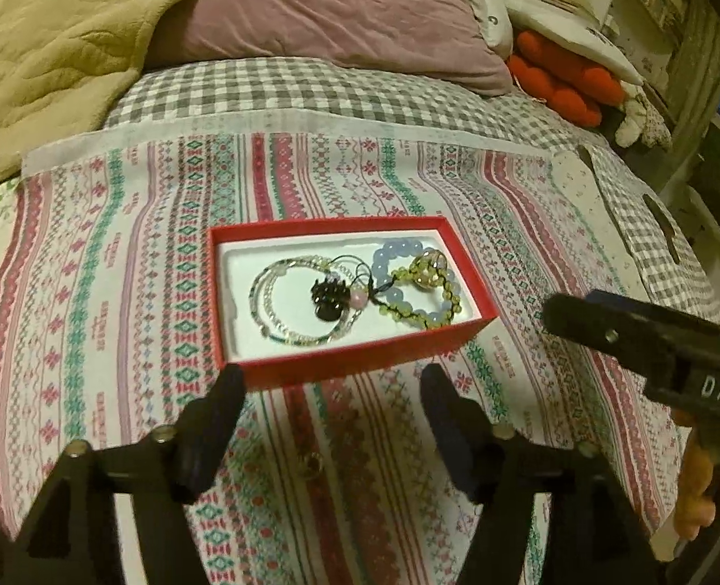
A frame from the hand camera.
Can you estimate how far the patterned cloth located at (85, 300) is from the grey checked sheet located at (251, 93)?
29.9 centimeters.
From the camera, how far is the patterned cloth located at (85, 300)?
17.7 centimeters.
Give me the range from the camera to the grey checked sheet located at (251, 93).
31.9 centimeters.
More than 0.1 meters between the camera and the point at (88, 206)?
Yes.
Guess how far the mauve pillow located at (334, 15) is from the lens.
42.4 centimeters.
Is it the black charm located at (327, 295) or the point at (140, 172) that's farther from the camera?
The point at (140, 172).
